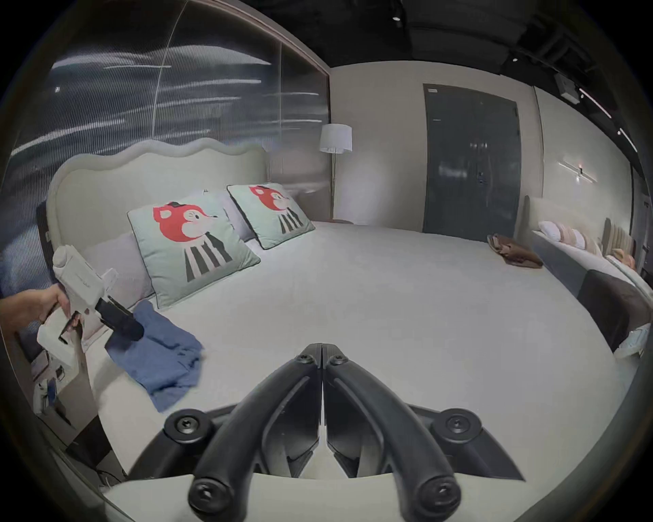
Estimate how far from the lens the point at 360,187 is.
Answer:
103.8 inches.
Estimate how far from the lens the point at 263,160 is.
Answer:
54.0 inches.
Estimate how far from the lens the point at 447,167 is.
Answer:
81.3 inches.
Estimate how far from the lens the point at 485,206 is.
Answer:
79.2 inches.
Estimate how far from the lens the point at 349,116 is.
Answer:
90.2 inches.
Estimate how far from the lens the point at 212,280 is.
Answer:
22.4 inches.
